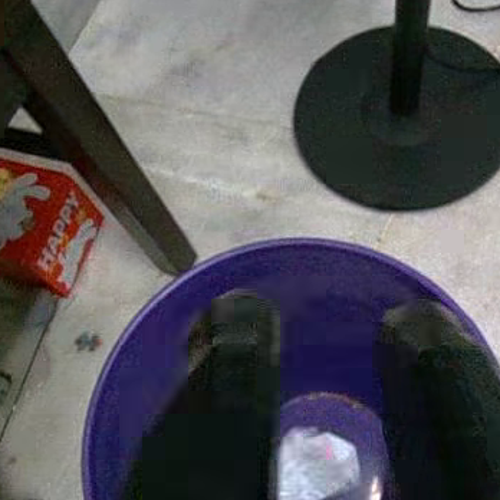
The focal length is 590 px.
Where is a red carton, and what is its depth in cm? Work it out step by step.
Position in the image: (29, 226)
Edge pixels: (5, 275), (54, 171)
Span in the image = √((54 - 5)² + (275 - 171)²) = 115 px
True span ≈ 14.1 cm
Depth = focal length · true span / span in the image = 590 · 14.1 / 115 = 72.3 cm
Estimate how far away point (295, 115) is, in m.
0.782
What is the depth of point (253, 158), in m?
0.783
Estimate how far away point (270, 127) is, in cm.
79.7
